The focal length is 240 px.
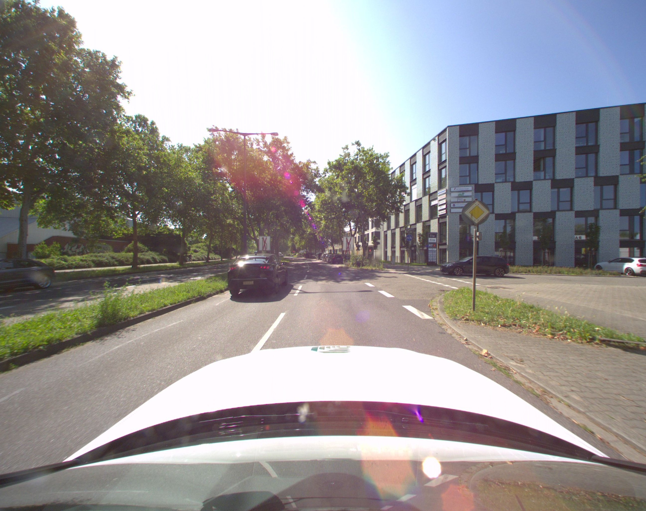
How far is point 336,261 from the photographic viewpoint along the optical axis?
36917mm

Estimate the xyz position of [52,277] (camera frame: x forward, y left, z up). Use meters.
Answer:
(12.81, 14.56, -1.23)

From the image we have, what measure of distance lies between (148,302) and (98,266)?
32560mm

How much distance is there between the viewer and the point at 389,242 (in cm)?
5018

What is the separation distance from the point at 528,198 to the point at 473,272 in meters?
24.6

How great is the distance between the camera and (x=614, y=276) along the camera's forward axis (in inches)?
692

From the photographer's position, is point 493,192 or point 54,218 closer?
point 54,218

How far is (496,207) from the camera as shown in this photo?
2990 cm

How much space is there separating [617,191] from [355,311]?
128ft

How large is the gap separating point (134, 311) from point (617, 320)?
37.3ft

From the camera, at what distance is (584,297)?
827 centimetres

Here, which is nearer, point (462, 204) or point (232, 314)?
point (232, 314)

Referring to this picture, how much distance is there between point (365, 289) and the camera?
1045cm

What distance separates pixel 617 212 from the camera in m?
27.1

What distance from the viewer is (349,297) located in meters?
8.75

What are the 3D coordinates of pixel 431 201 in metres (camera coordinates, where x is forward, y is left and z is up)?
(35.34, -15.22, 7.56)

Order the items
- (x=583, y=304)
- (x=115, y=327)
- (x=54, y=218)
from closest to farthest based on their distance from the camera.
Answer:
(x=115, y=327) < (x=583, y=304) < (x=54, y=218)

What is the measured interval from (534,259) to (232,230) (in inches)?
2206

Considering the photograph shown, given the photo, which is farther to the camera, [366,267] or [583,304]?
[366,267]

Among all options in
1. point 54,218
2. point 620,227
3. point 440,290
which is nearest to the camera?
point 440,290

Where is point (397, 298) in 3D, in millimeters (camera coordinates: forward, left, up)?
(8166, -2355, -1484)

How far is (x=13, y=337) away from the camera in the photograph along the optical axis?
12.9 ft

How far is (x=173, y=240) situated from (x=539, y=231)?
5883 cm
